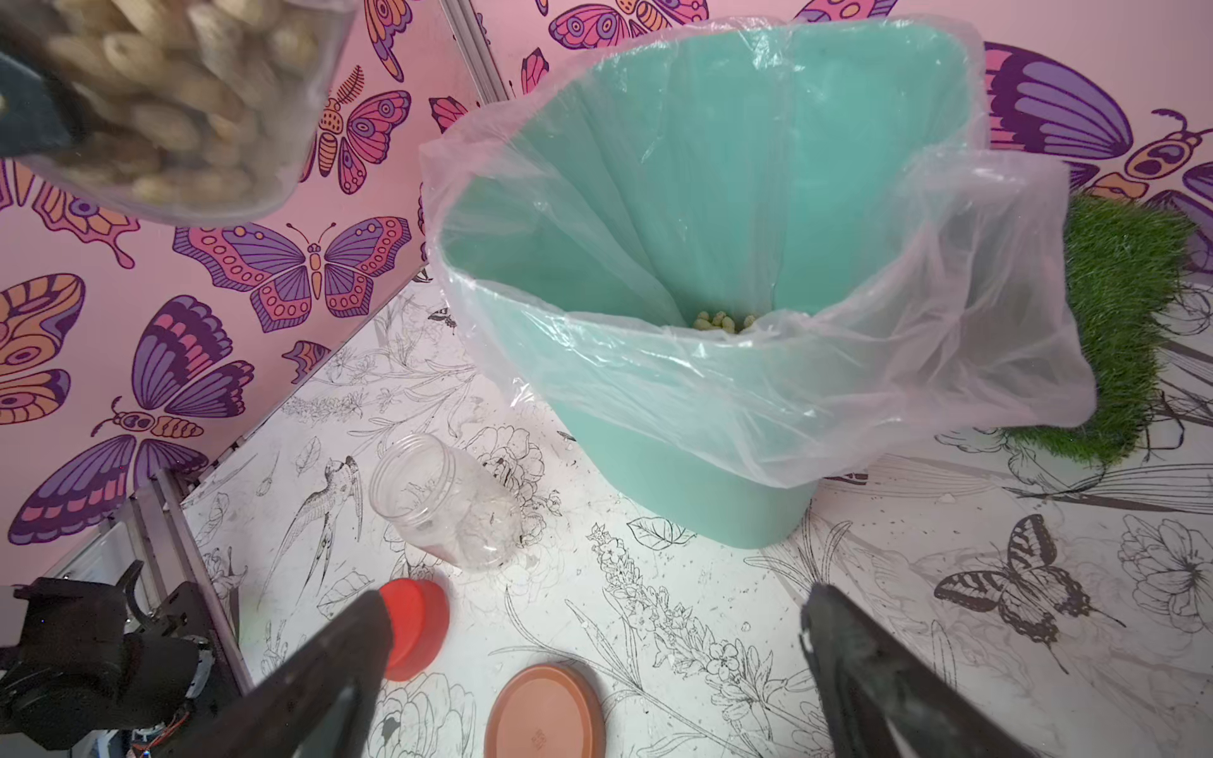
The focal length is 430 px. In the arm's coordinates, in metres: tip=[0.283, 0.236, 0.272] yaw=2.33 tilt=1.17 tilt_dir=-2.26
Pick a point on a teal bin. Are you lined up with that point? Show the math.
Teal bin: pixel (697, 177)
Where the gripper would land, going straight down: (705, 706)
Offset right in the image ~ 0.055 m
Offset up in the image ~ 0.283 m
Image right, in the arm's axes = (cos(yaw), sin(yaw)) = (cos(2.33), sin(2.33)) = (-0.688, 0.725)
Image up, in the arm's axes = (-sin(yaw), cos(yaw)) = (-0.725, -0.688)
Move = offset right * image right + offset up * image up = 0.055 * (-0.688, 0.725) + 0.283 * (-0.725, -0.688) = (-0.243, -0.155) m
New position = tip + move = (0.283, 0.236) + (-0.243, -0.155) = (0.040, 0.081) m
Length of the move = sqrt((-0.243)**2 + (-0.155)**2) = 0.288 m
Lined up (within 0.02 m)? 0.288 >= 0.02, so no
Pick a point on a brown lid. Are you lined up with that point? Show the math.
Brown lid: pixel (545, 719)
Where the gripper would land, going straight down: (705, 706)
Offset right in the image ~ -0.109 m
Offset up in the image ~ -0.006 m
Image right, in the arm's axes = (cos(yaw), sin(yaw)) = (cos(2.33), sin(2.33)) = (-0.688, 0.725)
Image up, in the arm's axes = (-sin(yaw), cos(yaw)) = (-0.725, -0.688)
Move = offset right * image right + offset up * image up = -0.109 * (-0.688, 0.725) + (-0.006) * (-0.725, -0.688) = (0.079, -0.075) m
New position = tip + move = (0.283, 0.236) + (0.079, -0.075) = (0.362, 0.161) m
Length of the move = sqrt(0.079**2 + (-0.075)**2) = 0.109 m
Lined up (within 0.02 m)? 0.109 >= 0.02, so no
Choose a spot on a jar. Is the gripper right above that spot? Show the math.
Jar: pixel (448, 509)
Where the gripper would land, going straight down: (705, 706)
Offset right in the image ~ -0.155 m
Offset up in the image ~ 0.101 m
Image right, in the arm's axes = (cos(yaw), sin(yaw)) = (cos(2.33), sin(2.33)) = (-0.688, 0.725)
Image up, in the arm's axes = (-sin(yaw), cos(yaw)) = (-0.725, -0.688)
Move = offset right * image right + offset up * image up = -0.155 * (-0.688, 0.725) + 0.101 * (-0.725, -0.688) = (0.033, -0.182) m
New position = tip + move = (0.283, 0.236) + (0.033, -0.182) = (0.316, 0.054) m
Length of the move = sqrt(0.033**2 + (-0.182)**2) = 0.185 m
Lined up (within 0.02 m)? 0.185 >= 0.02, so no
